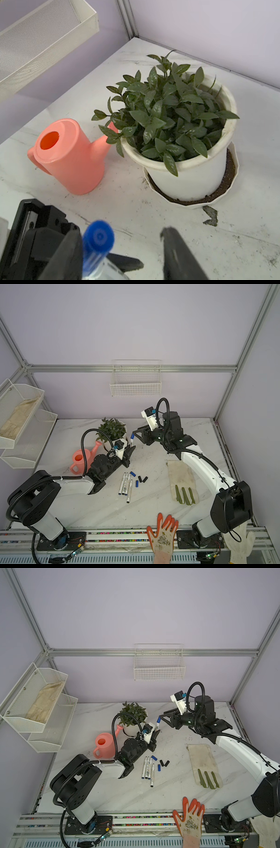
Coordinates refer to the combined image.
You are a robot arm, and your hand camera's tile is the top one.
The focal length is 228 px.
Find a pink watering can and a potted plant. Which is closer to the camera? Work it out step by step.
Pink watering can: at (69, 156), depth ≈ 38.9 cm
Potted plant: at (181, 139), depth ≈ 27.0 cm
Depths: 27.0 < 38.9
Closer to the camera: potted plant
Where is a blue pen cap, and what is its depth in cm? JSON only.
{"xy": [97, 244], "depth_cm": 11.1}
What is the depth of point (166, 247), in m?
0.085
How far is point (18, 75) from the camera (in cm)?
50.9
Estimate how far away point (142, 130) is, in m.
0.307
